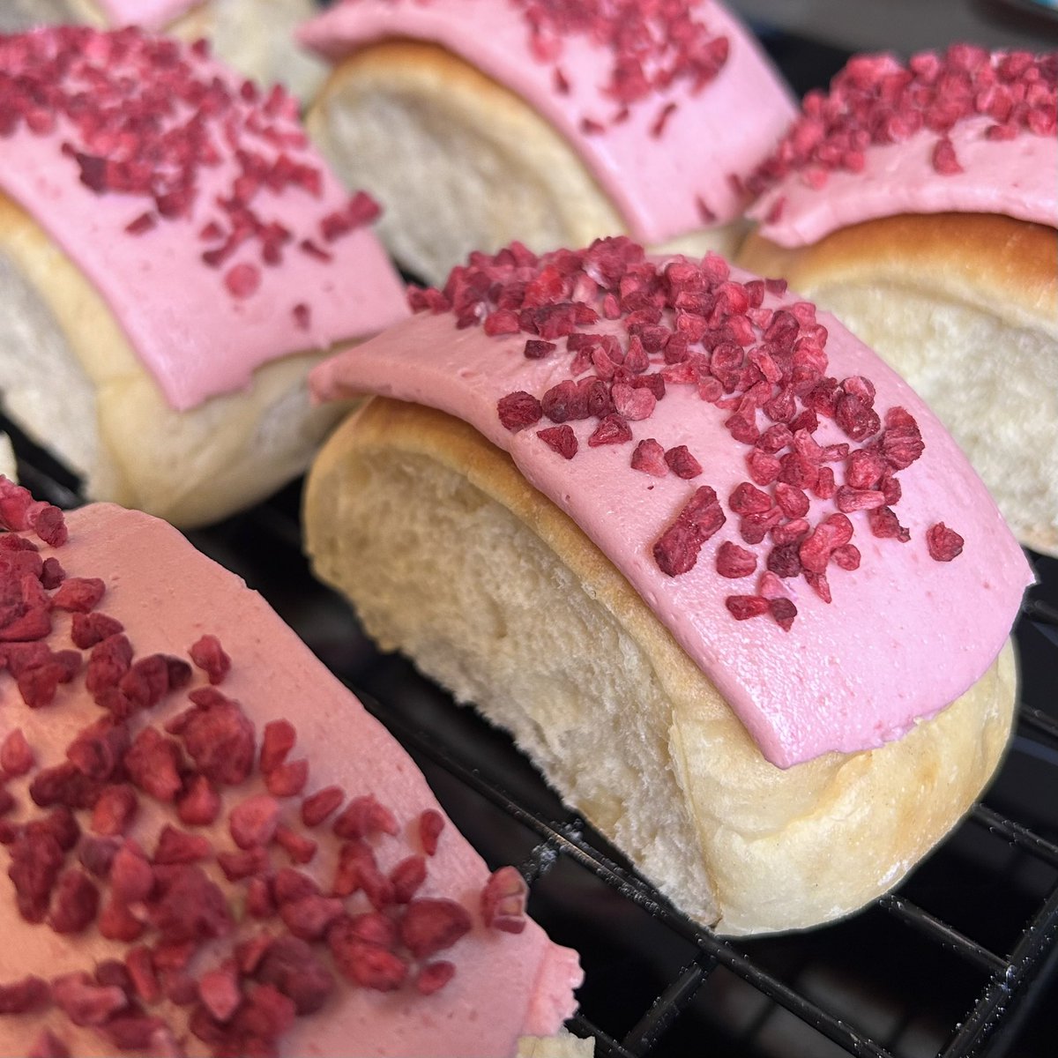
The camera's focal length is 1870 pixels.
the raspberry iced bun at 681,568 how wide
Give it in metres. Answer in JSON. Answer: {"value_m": 0.066}
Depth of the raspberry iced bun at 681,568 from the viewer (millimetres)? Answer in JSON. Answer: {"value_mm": 221}
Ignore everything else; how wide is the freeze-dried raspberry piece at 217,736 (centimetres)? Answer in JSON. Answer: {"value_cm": 0.8}
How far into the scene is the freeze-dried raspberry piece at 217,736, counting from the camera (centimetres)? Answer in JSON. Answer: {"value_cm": 20.3}
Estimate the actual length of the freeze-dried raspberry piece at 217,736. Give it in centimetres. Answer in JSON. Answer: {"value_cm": 1.1}
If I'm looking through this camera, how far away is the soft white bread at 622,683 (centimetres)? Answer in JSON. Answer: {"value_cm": 24.3}
